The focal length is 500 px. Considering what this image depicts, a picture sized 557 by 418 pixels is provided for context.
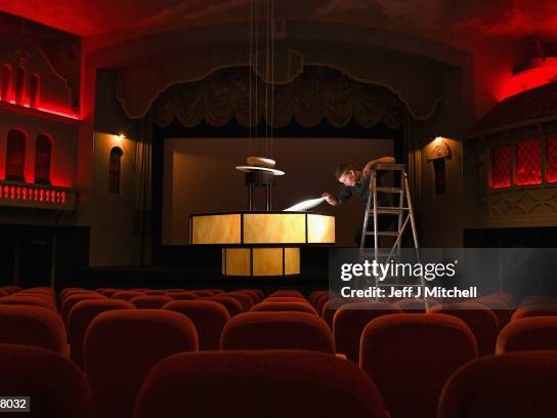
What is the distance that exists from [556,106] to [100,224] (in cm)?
905

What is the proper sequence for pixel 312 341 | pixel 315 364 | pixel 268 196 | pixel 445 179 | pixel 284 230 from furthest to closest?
pixel 445 179
pixel 268 196
pixel 284 230
pixel 312 341
pixel 315 364

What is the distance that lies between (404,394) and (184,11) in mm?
9545

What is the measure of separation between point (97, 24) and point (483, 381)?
36.2ft

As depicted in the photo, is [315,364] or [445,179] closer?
[315,364]

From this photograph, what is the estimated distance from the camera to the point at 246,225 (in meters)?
4.80

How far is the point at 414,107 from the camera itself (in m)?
10.3

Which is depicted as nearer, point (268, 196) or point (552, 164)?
point (268, 196)

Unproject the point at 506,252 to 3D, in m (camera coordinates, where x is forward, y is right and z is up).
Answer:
(9.77, 4.43, -0.85)

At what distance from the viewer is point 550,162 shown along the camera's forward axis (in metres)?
8.83

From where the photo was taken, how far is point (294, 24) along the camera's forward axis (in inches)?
392

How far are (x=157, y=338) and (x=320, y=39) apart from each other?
924 centimetres

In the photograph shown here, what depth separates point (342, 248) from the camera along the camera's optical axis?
38.9 feet

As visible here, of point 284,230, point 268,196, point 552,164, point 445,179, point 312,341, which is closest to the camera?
point 312,341

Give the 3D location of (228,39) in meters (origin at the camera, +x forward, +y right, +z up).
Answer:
(9.97, -0.99, 3.38)

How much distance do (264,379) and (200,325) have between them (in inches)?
61.1

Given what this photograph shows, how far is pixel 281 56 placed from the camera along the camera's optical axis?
10.1m

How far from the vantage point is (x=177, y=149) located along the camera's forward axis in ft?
39.5

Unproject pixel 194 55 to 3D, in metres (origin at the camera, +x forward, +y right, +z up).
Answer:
(10.33, -1.75, 3.17)

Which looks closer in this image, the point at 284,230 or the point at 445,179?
the point at 284,230

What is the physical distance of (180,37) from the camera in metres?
10.2

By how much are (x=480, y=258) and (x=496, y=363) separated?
10.2 m

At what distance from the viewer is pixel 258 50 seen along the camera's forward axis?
10.1 m
